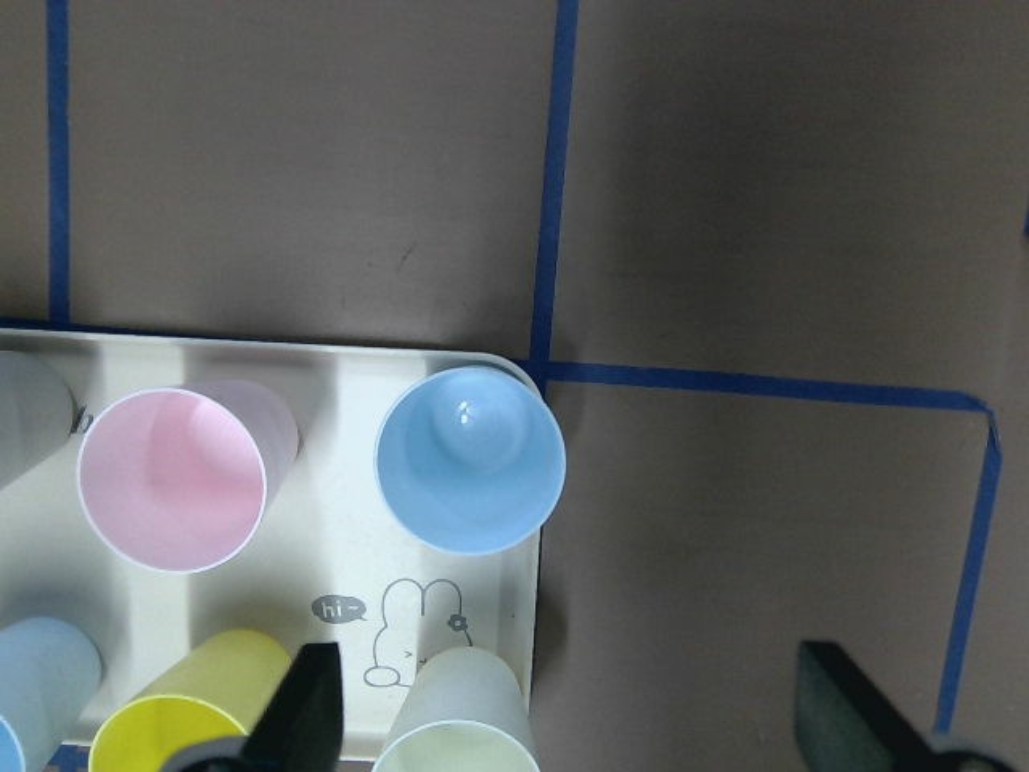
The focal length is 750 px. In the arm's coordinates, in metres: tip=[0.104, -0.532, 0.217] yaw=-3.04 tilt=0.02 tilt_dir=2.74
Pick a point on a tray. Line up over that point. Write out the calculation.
Tray: at (330, 570)
Where the gripper would land: (544, 478)
Error right in the picture ≈ -0.111 m
Error up in the picture ≈ -0.063 m
Picture right, in the arm's axes = (cos(yaw), sin(yaw)) = (cos(-3.04), sin(-3.04)) = (-0.995, -0.101)
Picture up, in the arm's axes = (-sin(yaw), cos(yaw)) = (0.101, -0.995)
Move = error right × picture right + error up × picture up = -0.111 × (-0.995, -0.101) + (-0.063) × (0.101, -0.995) = (0.104, 0.074) m
Target = tip + move = (0.104, -0.532) + (0.104, 0.074) = (0.208, -0.458) m
Distance to move = √(0.104² + 0.074²) = 0.128 m
Already lined up (within 0.02 m)? 0.128 ≥ 0.02, so no
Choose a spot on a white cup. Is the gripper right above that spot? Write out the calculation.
White cup: at (476, 695)
Where the gripper would land: (544, 478)
Error right in the picture ≈ -0.032 m
Error up in the picture ≈ -0.104 m
Picture right, in the arm's axes = (cos(yaw), sin(yaw)) = (cos(-3.04), sin(-3.04)) = (-0.995, -0.101)
Picture up, in the arm's axes = (-sin(yaw), cos(yaw)) = (0.101, -0.995)
Move = error right × picture right + error up × picture up = -0.032 × (-0.995, -0.101) + (-0.104) × (0.101, -0.995) = (0.021, 0.107) m
Target = tip + move = (0.104, -0.532) + (0.021, 0.107) = (0.125, -0.425) m
Distance to move = √(0.021² + 0.107²) = 0.109 m
Lined up (within 0.02 m)? 0.109 ≥ 0.02, so no
